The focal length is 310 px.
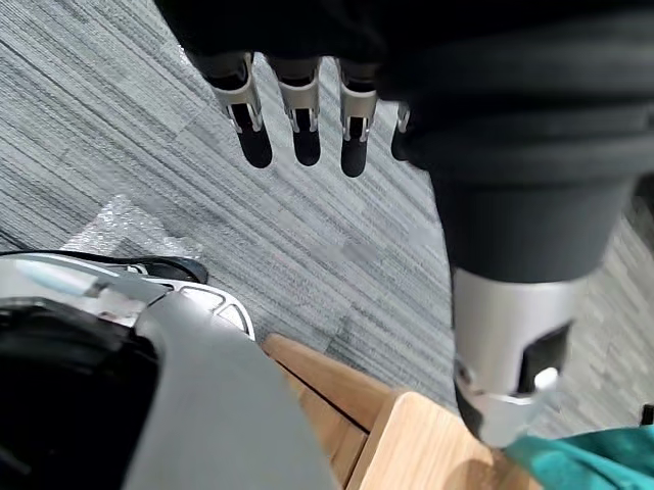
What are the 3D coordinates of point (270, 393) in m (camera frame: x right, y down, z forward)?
(-0.023, 0.048, 0.107)

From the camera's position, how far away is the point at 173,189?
1.971ft

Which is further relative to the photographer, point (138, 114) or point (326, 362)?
point (138, 114)

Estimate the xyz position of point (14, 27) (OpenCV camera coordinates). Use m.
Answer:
(-0.554, -0.392, 0.512)

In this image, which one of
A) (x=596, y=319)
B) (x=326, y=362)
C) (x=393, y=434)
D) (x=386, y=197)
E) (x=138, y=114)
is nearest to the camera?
(x=393, y=434)

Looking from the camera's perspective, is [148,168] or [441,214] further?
[148,168]

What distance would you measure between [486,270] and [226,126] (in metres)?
0.71

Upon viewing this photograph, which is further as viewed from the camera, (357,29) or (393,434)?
(393,434)

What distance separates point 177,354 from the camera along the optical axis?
0.382 feet

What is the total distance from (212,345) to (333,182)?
0.67 meters

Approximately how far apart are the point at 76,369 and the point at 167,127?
602 millimetres

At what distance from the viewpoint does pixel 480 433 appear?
0.09 m

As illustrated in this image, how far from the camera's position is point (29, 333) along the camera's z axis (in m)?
0.14

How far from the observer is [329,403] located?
0.38 m

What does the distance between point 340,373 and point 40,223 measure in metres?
0.54

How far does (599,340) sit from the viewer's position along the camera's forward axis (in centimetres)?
111.1

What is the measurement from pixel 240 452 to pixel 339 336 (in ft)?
2.16

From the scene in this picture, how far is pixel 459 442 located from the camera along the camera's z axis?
322 millimetres

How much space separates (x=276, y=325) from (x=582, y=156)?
25.77 inches

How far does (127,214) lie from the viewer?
560 millimetres

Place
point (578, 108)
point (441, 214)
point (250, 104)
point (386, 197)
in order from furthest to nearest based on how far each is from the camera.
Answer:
1. point (386, 197)
2. point (250, 104)
3. point (441, 214)
4. point (578, 108)

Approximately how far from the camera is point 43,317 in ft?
0.51

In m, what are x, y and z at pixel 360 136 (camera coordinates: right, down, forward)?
(0.013, -0.062, 0.161)
